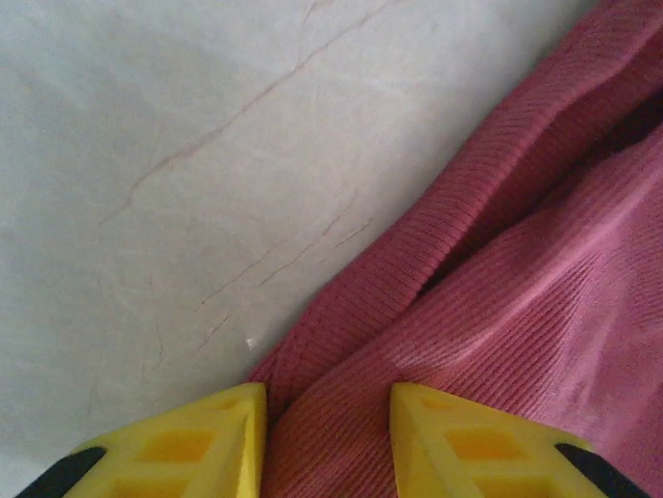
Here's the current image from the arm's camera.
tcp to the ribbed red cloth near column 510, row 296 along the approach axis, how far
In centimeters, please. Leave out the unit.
0.9
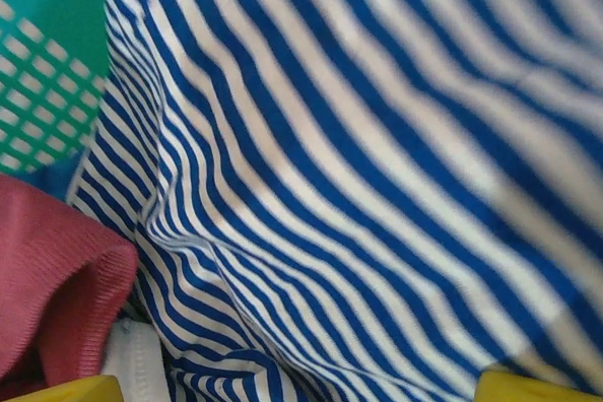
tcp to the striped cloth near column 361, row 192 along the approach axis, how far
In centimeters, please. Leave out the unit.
1.9
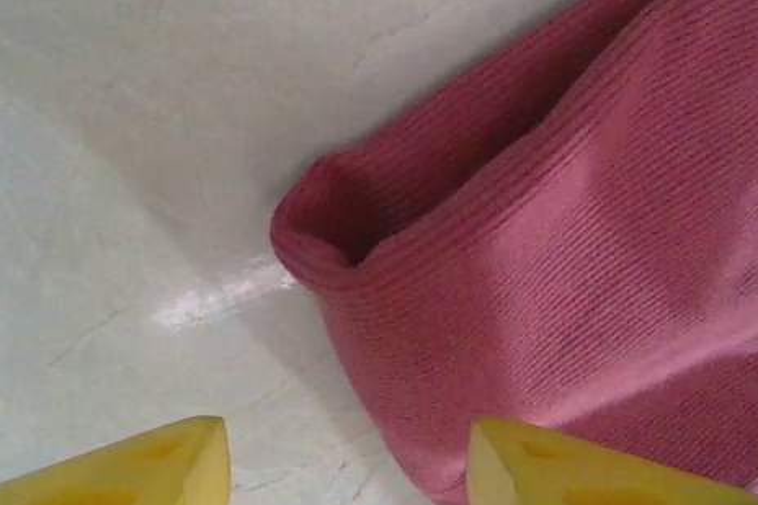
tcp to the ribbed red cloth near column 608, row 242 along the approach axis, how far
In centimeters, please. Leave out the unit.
4.0
